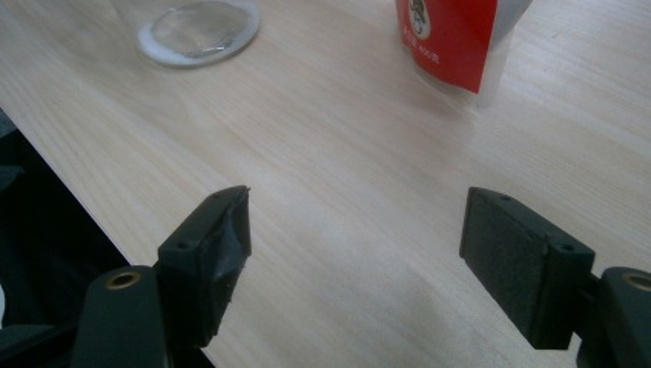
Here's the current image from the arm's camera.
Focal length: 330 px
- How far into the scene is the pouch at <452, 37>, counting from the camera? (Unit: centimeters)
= 14.8
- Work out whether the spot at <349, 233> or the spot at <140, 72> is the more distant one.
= spot at <140, 72>
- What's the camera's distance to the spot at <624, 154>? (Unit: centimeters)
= 15.5
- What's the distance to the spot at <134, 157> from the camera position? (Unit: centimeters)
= 16.3
